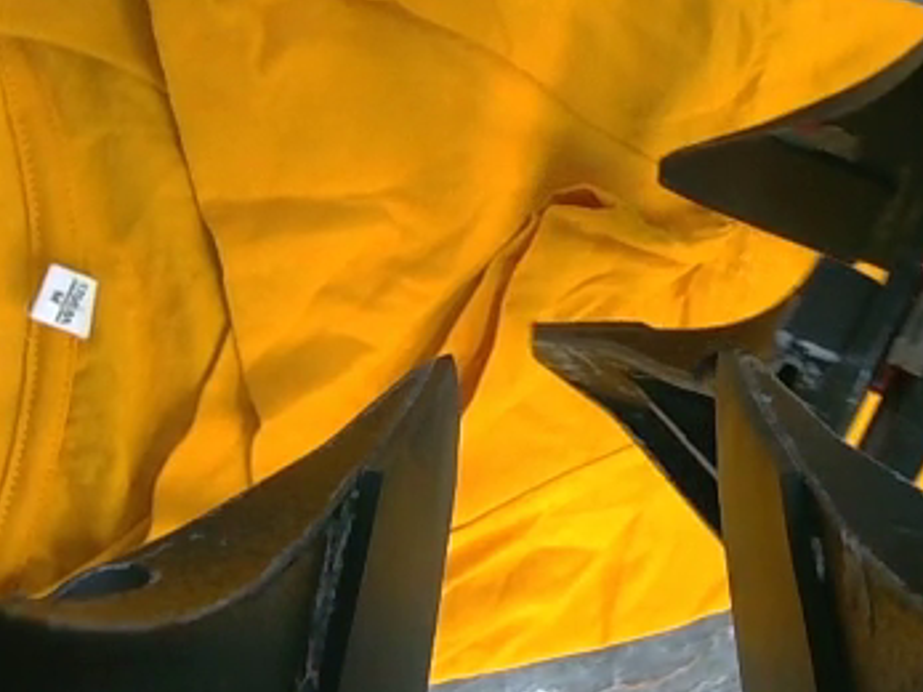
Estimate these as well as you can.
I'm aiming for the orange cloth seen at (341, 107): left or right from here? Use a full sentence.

With respect to the fingers, the orange cloth is located on the left.

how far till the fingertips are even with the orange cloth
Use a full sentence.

Along where the gripper points, the separation between its tips and the orange cloth is 11.8 cm.

